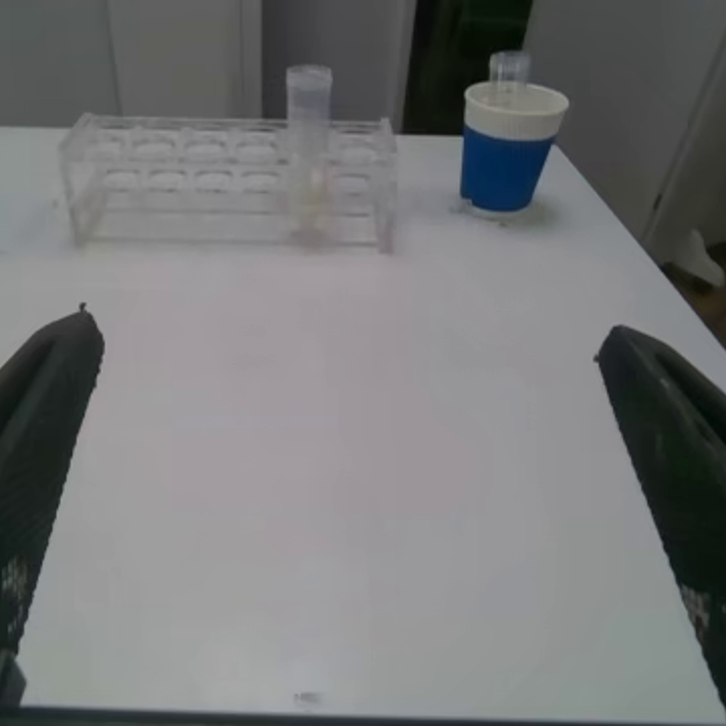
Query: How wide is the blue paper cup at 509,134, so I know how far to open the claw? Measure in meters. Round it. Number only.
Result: 0.06
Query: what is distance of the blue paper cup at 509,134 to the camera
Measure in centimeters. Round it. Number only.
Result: 49
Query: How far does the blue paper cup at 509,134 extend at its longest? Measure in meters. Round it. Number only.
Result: 0.10
